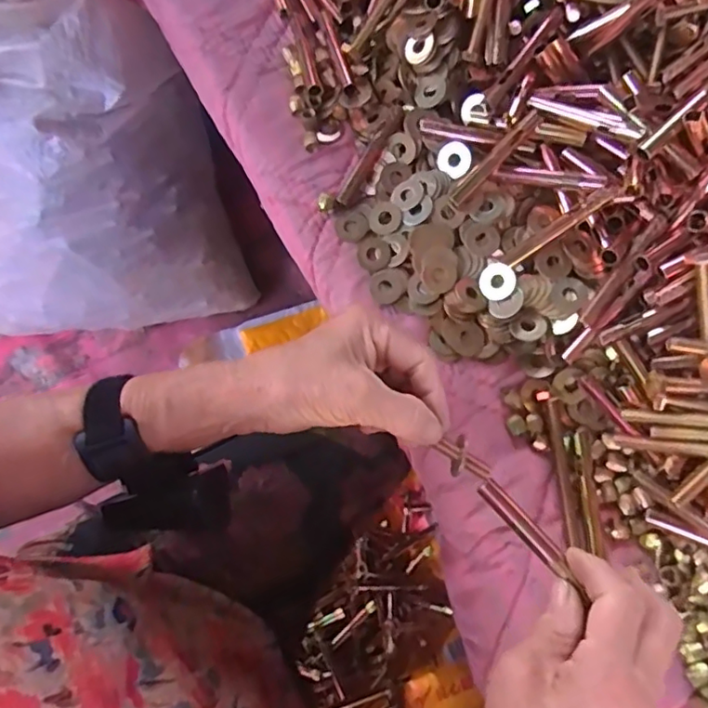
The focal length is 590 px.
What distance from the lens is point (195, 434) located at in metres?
0.334

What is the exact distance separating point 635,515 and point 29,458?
37.0 cm

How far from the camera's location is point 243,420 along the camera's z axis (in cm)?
32.6

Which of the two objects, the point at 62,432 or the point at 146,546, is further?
the point at 146,546

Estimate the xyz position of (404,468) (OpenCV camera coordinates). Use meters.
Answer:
(0.038, 0.086, 0.439)

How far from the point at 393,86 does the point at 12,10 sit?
0.391 meters

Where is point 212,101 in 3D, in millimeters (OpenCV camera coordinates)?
(-115, -204, 475)

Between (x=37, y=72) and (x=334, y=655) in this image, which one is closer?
(x=37, y=72)

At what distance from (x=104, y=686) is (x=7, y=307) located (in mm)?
705

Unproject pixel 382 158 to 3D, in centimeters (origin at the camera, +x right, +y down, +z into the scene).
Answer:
(2.1, -14.7, 44.3)

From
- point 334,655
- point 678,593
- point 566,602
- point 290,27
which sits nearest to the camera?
point 566,602

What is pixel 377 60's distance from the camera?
45.8cm

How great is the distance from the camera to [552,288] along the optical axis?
40.5 centimetres

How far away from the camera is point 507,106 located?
41.9cm

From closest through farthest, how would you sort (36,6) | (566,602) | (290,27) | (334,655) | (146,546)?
1. (566,602)
2. (146,546)
3. (290,27)
4. (36,6)
5. (334,655)

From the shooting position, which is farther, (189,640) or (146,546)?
(146,546)

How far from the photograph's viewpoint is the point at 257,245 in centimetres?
90.3

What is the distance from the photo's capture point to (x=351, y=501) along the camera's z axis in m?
0.441

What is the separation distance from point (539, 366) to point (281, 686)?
30.1 centimetres

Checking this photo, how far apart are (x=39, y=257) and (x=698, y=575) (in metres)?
0.764

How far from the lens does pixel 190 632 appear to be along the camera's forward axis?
384 millimetres

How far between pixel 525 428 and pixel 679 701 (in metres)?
0.186

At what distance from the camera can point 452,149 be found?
1.405ft
